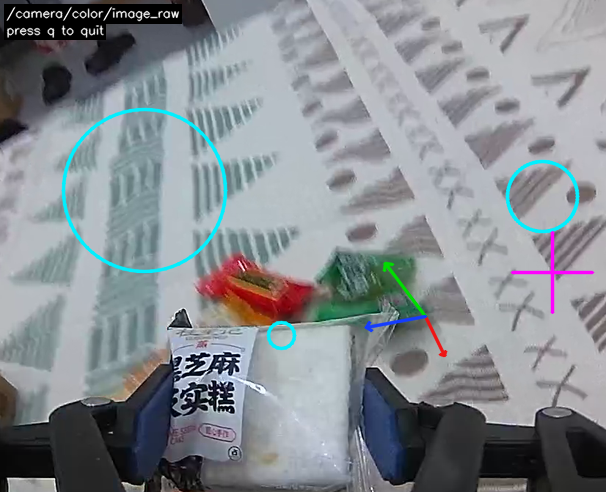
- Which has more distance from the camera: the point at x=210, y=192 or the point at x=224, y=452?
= point at x=210, y=192
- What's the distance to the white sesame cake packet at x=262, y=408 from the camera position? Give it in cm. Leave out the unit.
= 12.3
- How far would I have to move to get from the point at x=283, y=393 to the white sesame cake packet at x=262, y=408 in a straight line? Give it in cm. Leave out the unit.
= 0.6
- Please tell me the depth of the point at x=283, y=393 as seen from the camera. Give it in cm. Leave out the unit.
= 12.5
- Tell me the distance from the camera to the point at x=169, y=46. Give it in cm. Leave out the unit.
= 184.3
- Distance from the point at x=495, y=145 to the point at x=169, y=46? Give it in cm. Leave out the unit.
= 176.1
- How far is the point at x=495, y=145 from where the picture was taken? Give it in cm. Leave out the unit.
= 32.3
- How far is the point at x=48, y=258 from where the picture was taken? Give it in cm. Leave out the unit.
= 43.1
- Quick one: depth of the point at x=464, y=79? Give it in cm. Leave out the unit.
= 37.4
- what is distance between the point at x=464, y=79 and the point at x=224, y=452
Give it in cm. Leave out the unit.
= 33.5
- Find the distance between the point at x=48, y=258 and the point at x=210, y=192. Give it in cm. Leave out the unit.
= 16.0
